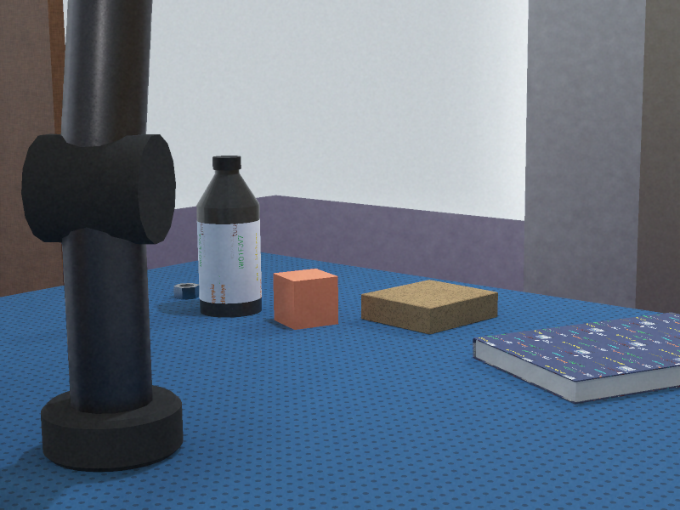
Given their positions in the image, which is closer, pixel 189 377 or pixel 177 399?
pixel 177 399

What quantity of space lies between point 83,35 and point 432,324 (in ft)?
1.623

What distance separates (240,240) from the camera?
1180mm

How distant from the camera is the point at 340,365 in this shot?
3.294 ft

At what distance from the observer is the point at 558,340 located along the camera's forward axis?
1.006 meters

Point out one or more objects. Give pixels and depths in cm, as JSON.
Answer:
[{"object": "nut", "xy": [186, 291], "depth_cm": 128.0}, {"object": "block", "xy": [305, 298], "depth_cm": 113.5}]

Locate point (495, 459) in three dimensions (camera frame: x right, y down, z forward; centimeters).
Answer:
(10.5, 13.8, 76.6)

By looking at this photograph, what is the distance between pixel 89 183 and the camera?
72.6 cm

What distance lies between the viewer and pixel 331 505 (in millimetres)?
692

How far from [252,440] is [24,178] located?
0.797 feet

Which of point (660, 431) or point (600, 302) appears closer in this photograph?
point (660, 431)

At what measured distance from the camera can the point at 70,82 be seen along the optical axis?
2.449 ft

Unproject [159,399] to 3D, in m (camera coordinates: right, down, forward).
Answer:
(-0.126, 0.101, 0.791)

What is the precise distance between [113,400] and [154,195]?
5.55 inches

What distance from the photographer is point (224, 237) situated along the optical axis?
1176 mm

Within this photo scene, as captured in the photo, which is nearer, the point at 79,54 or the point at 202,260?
the point at 79,54

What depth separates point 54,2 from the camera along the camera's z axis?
2.385 m

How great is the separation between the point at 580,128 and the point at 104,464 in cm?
247.2
